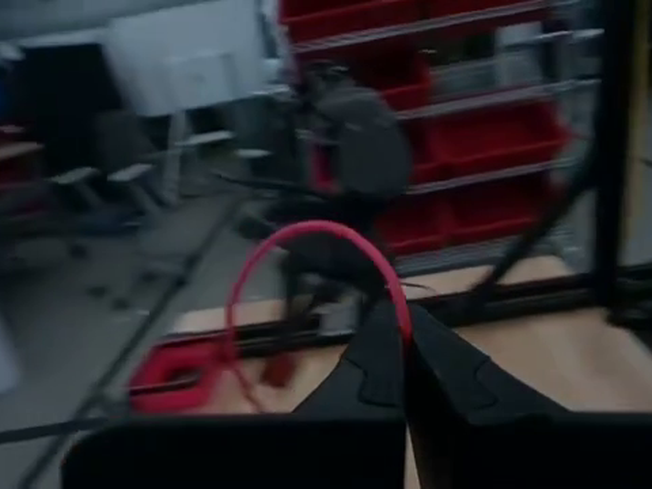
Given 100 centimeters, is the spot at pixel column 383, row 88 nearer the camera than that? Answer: No.
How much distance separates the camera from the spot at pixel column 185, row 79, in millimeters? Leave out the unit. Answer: 4182
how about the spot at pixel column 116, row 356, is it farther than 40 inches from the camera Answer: Yes.
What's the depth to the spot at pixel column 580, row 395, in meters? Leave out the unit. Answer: 0.498
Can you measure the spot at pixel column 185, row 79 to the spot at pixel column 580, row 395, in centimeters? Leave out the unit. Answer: 435.9
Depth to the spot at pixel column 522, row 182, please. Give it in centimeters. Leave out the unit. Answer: 204.4
